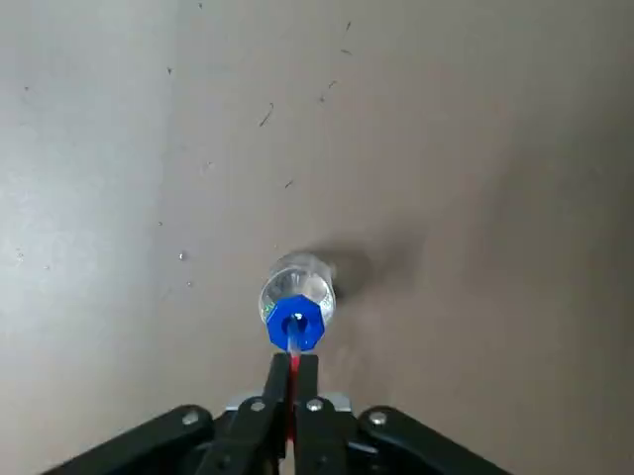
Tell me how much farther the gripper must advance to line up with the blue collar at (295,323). approximately 8.3 cm
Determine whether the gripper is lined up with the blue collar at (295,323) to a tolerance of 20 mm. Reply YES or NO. YES
